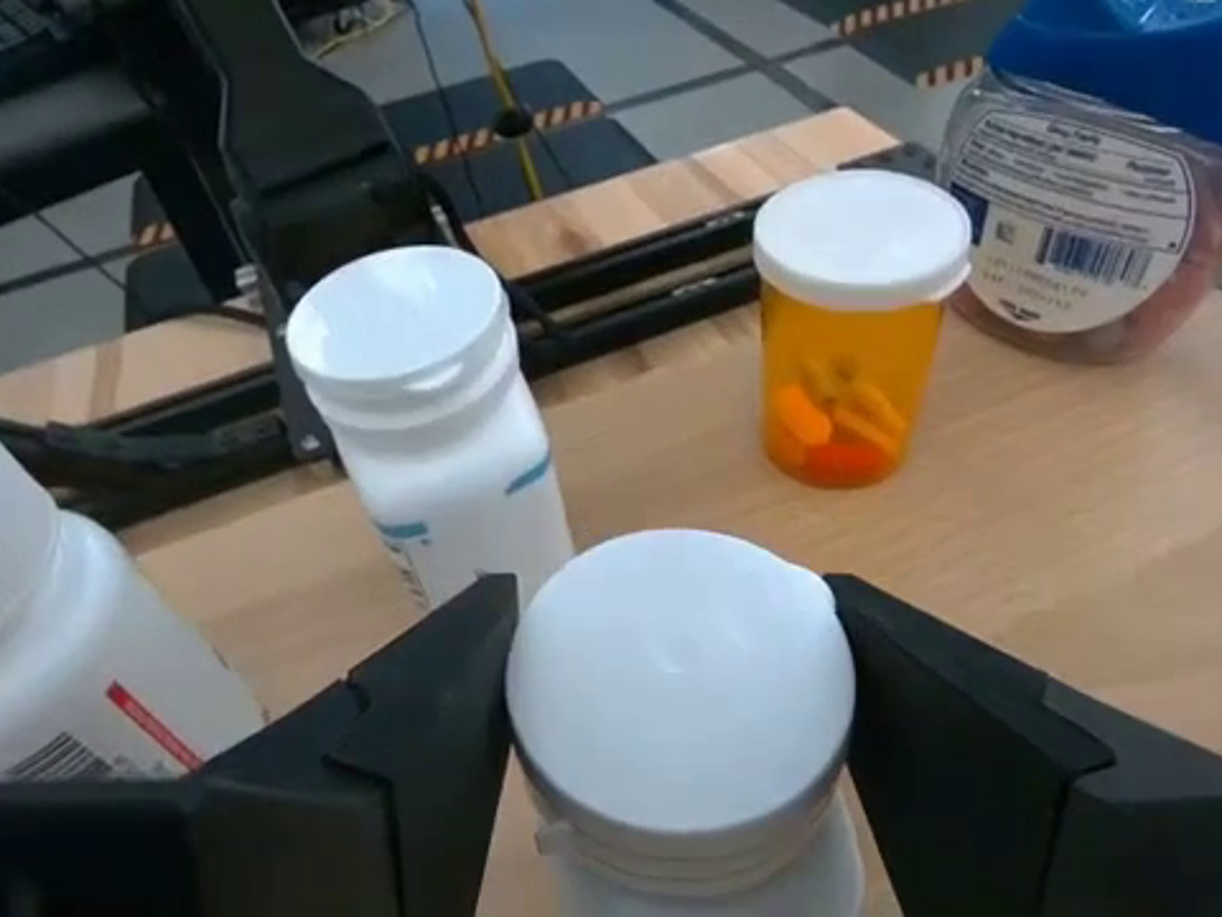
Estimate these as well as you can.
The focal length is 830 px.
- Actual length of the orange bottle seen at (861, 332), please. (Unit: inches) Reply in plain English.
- At full length, the orange bottle seen at (861, 332) measures close to 3.0 inches.
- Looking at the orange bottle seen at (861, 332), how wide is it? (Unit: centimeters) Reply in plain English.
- The physical width of the orange bottle seen at (861, 332) comes out to 3.9 centimeters.
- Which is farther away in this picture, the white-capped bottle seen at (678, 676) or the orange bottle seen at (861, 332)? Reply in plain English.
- Comparing the white-capped bottle seen at (678, 676) with the orange bottle seen at (861, 332), the object at greater depth is the orange bottle.
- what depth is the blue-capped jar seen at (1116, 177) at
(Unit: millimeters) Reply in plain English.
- From where the picture was taken, the blue-capped jar seen at (1116, 177) is about 193 millimeters away.
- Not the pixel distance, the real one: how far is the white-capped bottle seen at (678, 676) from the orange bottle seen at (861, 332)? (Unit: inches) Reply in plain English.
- The distance of the white-capped bottle seen at (678, 676) from the orange bottle seen at (861, 332) is about 4.4 inches.
